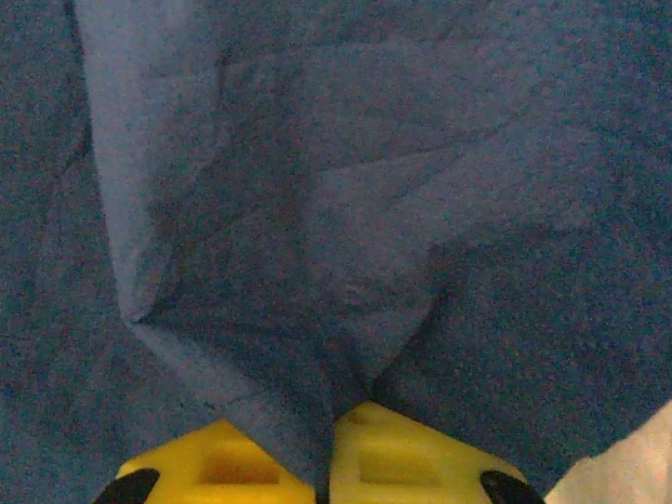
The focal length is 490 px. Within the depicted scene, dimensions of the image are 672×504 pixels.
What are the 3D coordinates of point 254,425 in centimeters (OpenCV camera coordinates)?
(-1.2, 2.6, 7.4)

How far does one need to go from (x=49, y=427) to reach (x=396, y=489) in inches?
3.96

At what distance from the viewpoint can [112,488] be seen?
0.195 feet

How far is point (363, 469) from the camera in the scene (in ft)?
0.236

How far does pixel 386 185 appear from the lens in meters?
0.099

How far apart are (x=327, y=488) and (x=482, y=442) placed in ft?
0.154

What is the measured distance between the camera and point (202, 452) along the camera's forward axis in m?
0.069

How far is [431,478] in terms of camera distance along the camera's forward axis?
0.069m

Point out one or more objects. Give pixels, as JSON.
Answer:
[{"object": "crumpled blue napkin", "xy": [315, 190]}]

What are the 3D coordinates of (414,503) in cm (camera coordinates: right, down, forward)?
(0.9, 3.0, 6.0)

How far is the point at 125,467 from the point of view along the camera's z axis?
64 millimetres

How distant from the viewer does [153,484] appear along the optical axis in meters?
0.060

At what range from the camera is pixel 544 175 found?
0.315 feet
